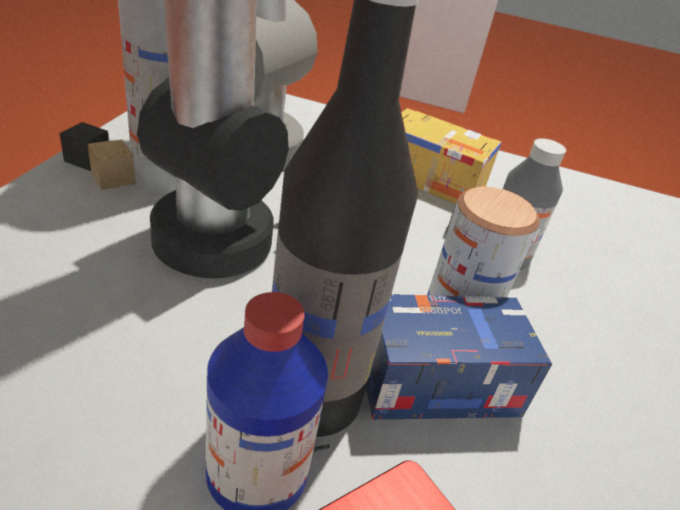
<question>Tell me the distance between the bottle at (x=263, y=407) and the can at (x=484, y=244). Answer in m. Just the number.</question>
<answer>0.228</answer>
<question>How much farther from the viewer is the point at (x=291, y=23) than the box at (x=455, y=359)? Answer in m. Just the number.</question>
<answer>0.227</answer>
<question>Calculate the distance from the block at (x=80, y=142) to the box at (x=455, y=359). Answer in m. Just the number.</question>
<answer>0.457</answer>
